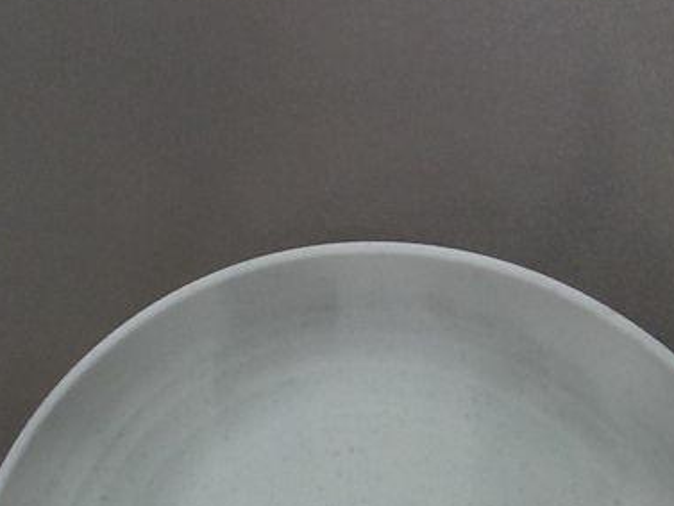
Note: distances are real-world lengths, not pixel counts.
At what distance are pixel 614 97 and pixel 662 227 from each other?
0.120ft

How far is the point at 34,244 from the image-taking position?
0.234 meters

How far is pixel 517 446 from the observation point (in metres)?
0.203

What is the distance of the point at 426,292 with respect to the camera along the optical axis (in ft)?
0.663

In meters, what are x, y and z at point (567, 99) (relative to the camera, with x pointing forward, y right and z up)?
(0.224, 0.060, 0.040)

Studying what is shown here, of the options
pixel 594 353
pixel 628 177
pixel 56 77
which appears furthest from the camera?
pixel 56 77

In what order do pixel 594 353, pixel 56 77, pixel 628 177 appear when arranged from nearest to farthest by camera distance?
pixel 594 353 → pixel 628 177 → pixel 56 77

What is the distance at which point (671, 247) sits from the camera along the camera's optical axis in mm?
213

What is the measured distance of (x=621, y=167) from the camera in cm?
21.9

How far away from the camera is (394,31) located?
23.3cm

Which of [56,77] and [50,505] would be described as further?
[56,77]

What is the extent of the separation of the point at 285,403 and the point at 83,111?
10.4 cm

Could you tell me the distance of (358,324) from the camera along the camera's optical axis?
0.208 metres

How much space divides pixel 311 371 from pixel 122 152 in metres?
0.084

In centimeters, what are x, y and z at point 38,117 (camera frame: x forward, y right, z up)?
(24.1, -8.7, 4.0)

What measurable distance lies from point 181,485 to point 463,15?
0.482 ft

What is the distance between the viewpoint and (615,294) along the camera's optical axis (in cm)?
21.3

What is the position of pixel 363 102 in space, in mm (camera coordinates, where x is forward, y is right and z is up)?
(230, 7, 41)

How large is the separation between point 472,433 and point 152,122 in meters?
0.123

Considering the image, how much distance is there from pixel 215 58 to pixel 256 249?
0.057m

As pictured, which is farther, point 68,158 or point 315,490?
point 68,158

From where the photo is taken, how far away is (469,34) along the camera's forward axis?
0.230m

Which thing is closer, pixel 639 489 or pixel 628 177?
pixel 639 489
